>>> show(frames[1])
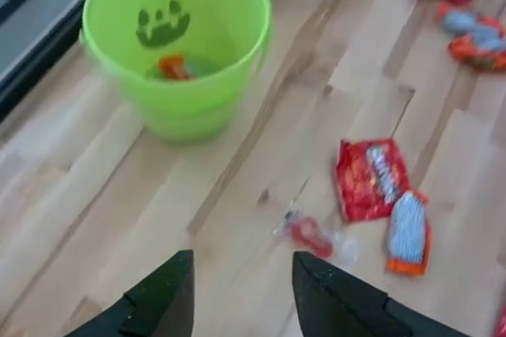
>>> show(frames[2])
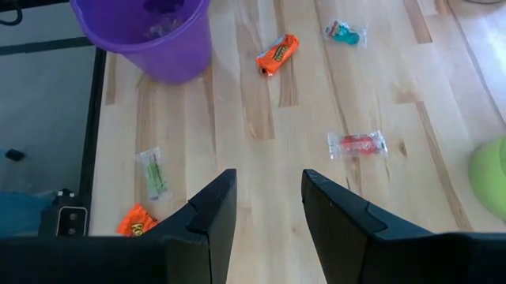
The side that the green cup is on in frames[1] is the left.
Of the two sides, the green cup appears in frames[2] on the right.
